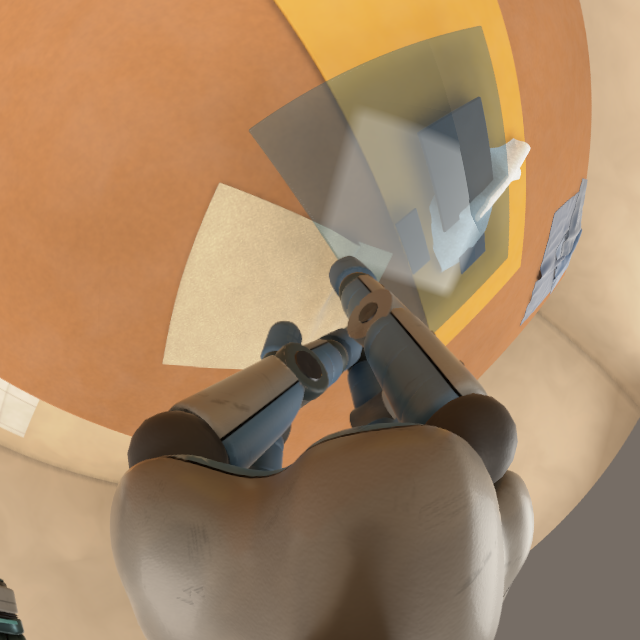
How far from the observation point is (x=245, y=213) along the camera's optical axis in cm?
20.6

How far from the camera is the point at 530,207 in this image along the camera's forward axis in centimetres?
42.1

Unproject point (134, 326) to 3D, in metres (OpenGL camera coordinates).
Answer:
(-0.163, -0.006, -0.211)

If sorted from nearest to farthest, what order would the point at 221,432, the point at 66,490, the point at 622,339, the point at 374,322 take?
the point at 221,432, the point at 374,322, the point at 66,490, the point at 622,339

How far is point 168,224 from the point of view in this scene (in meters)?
0.181

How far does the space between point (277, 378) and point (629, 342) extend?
243.6 cm

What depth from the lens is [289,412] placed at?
7.7 centimetres

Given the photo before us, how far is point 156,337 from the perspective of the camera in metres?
0.229

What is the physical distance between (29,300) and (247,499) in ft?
0.826

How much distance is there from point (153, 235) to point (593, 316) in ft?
8.154

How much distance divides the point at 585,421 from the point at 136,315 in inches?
107.65

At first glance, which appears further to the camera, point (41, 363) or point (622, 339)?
point (622, 339)

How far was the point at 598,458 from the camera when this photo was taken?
1238 millimetres

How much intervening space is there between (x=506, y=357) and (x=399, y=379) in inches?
102.25

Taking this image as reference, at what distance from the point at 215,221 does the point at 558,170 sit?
695mm

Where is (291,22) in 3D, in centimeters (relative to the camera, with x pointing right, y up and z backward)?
(-2.0, 21.0, -11.8)

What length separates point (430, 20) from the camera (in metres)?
0.142

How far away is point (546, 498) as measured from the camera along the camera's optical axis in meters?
1.343

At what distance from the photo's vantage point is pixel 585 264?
1244 millimetres

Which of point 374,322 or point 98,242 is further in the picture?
point 98,242

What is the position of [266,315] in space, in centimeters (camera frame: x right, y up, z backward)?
(-5.3, 0.4, -27.8)

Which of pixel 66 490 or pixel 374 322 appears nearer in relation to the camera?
pixel 374 322

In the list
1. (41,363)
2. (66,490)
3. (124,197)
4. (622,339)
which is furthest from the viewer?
(622,339)
